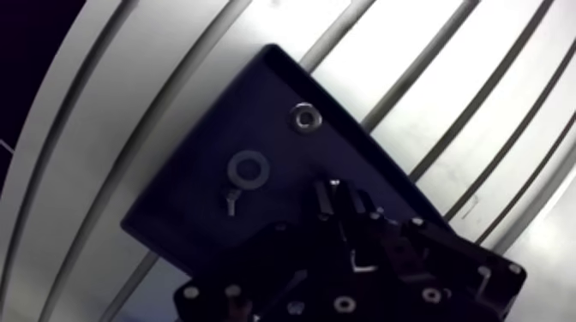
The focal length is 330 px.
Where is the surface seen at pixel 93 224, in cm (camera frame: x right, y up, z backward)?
(-12.8, -4.2, -20.3)

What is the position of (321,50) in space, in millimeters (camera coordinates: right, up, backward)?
(25, 63, -173)

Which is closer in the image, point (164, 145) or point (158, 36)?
point (158, 36)

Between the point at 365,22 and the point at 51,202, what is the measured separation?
0.756ft

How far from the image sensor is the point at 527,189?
21.7cm

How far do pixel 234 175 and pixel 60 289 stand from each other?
7.70 inches

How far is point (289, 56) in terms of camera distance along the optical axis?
0.518ft

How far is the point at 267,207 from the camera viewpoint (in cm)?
19.3

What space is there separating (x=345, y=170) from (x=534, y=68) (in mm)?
166

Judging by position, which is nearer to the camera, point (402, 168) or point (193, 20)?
point (193, 20)

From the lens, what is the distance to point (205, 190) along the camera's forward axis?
185 mm

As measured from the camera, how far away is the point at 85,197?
18.9 centimetres

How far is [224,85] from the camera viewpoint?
171mm

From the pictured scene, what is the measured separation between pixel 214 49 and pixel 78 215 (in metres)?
0.143

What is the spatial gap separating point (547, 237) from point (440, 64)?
0.209 metres

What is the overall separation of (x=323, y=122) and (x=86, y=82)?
5.55 inches

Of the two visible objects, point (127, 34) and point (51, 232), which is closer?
point (127, 34)

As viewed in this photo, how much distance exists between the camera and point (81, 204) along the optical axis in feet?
0.624

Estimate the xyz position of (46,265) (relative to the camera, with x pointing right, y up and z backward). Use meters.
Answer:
(-0.183, -0.080, -0.207)

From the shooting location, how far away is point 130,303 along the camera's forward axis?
225 millimetres

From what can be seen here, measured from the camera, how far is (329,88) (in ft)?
0.579
